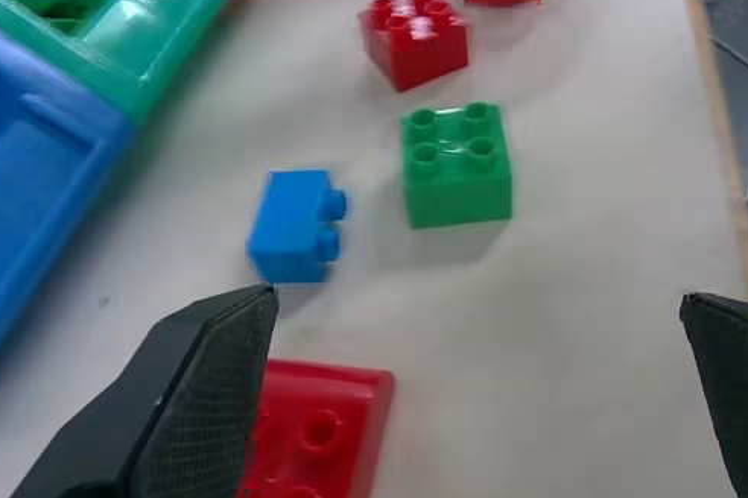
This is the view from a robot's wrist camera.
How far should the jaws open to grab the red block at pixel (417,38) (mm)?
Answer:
38
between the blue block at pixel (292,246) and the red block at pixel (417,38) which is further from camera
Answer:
red block
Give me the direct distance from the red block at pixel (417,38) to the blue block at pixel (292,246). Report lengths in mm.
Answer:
97
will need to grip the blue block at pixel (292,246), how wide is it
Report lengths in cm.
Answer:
2.4
